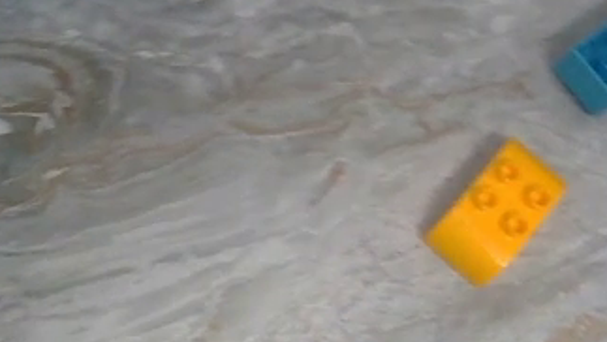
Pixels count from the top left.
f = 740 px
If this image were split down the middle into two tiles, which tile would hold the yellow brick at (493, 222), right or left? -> right
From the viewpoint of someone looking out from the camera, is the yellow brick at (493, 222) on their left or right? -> right
